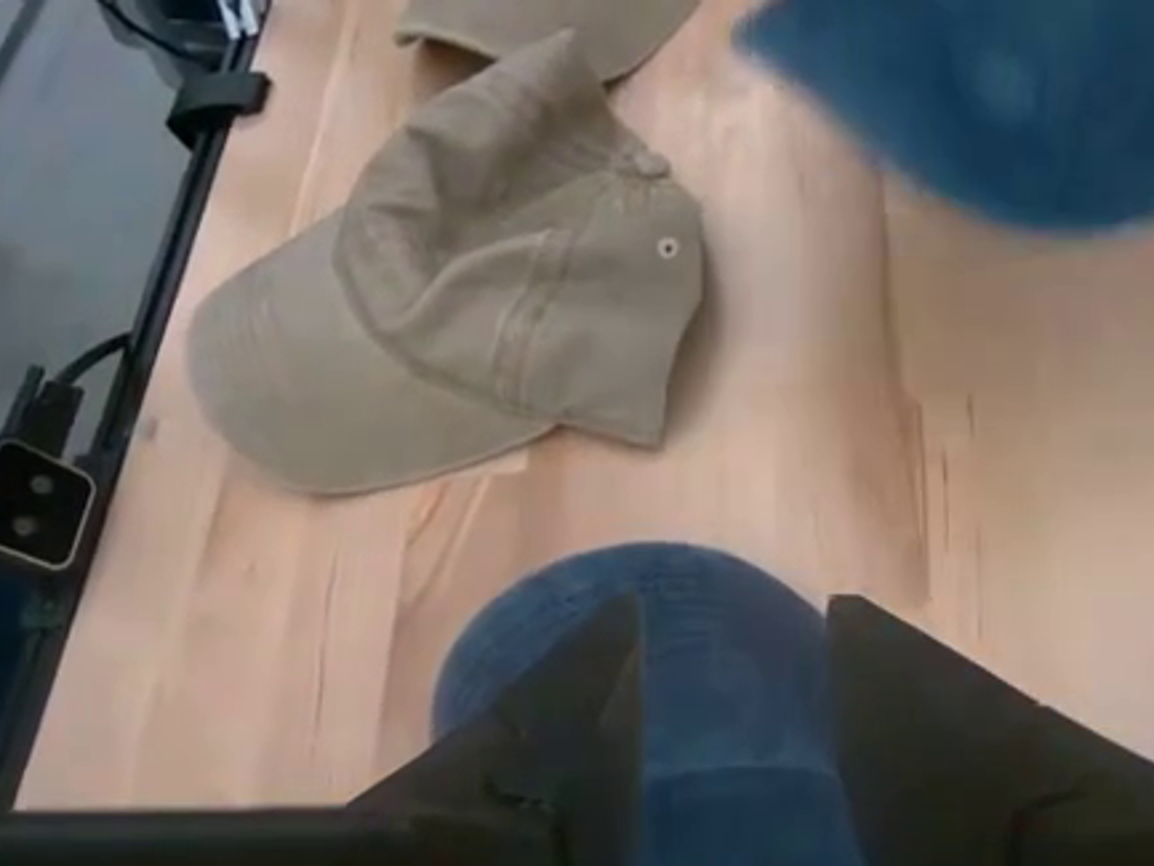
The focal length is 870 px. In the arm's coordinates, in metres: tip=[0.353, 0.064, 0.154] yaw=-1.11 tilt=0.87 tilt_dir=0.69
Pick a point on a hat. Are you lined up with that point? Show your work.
Hat: at (720, 664)
Spot straight below the gripper: (846, 802)
Offset right in the picture ≈ -0.030 m
Offset up in the picture ≈ 0.035 m
Picture right, in the arm's axes = (cos(yaw), sin(yaw)) = (cos(-1.11), sin(-1.11)) = (0.445, -0.896)
Picture up, in the arm's axes = (-sin(yaw), cos(yaw)) = (0.896, 0.445)
Move = offset right × picture right + offset up × picture up = -0.030 × (0.445, -0.896) + 0.035 × (0.896, 0.445) = (0.018, 0.042) m
New position = tip + move = (0.353, 0.064) + (0.018, 0.042) = (0.371, 0.106) m
Distance to move = √(0.018² + 0.042²) = 0.046 m
Lined up (within 0.02 m)? 0.046 ≥ 0.02, so no
